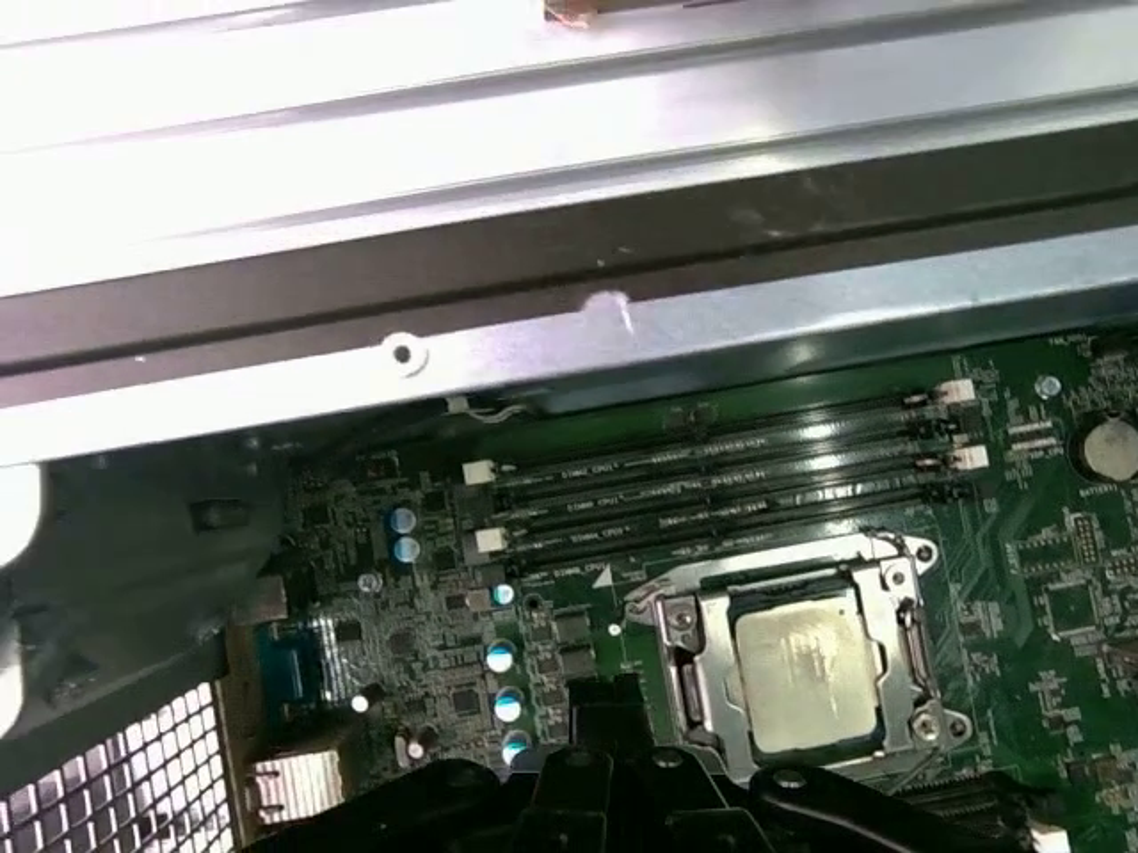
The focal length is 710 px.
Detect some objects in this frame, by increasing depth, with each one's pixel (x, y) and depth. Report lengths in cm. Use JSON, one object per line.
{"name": "silver cpu processor", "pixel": [817, 651], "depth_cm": 21.5}
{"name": "green motherboard", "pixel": [457, 587], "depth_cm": 22.2}

